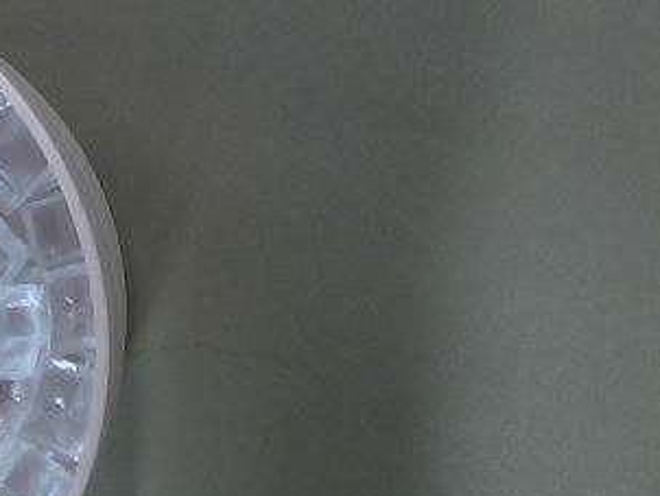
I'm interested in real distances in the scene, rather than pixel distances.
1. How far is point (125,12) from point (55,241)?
I'd say 0.090 meters.
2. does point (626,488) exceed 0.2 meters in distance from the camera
Yes.
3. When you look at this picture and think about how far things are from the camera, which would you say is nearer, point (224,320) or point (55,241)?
It looks like point (55,241) is nearer.
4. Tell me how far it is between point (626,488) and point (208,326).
Approximately 0.145 meters.
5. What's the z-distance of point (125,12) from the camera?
Roughly 0.337 meters from the viewpoint.
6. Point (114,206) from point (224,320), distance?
approx 0.055 meters
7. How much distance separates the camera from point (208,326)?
I'd say 0.349 meters.
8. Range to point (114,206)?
Depth: 0.347 meters.
